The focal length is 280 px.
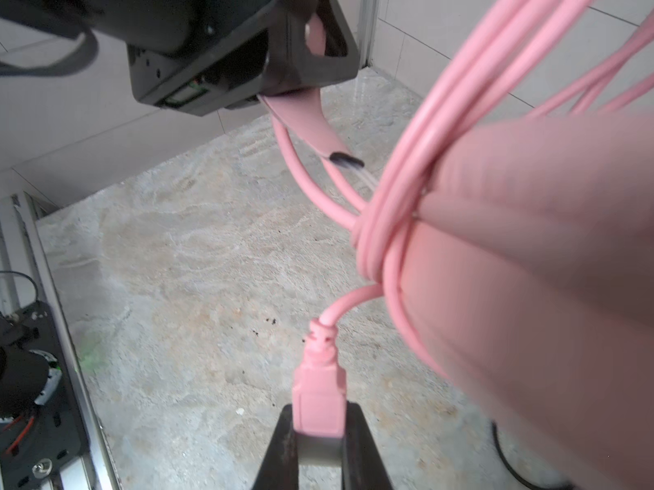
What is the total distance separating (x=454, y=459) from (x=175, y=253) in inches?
16.93

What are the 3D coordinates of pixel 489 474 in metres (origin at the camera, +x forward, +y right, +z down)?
(0.277, 0.171, 0.225)

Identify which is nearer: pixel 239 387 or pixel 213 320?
pixel 239 387

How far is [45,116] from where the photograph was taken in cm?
41.5

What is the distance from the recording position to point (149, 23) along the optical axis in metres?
0.082

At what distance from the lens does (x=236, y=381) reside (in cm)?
31.6

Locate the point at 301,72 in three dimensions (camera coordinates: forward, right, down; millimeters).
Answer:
(110, -10, -61)

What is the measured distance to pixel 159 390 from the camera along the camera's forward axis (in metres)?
0.309

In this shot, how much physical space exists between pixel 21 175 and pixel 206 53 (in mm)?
568

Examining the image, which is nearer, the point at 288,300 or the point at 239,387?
the point at 239,387

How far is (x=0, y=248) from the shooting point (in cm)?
39.6

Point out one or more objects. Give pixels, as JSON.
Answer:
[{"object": "pink USB plug", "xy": [320, 394]}, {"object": "thin pink rubber cable", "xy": [406, 170]}]

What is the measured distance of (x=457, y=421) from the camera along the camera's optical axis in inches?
11.88

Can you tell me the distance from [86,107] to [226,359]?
432mm

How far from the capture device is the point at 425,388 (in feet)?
1.044

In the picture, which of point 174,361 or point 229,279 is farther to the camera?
point 229,279

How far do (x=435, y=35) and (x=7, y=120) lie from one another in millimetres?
714

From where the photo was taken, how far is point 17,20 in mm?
66
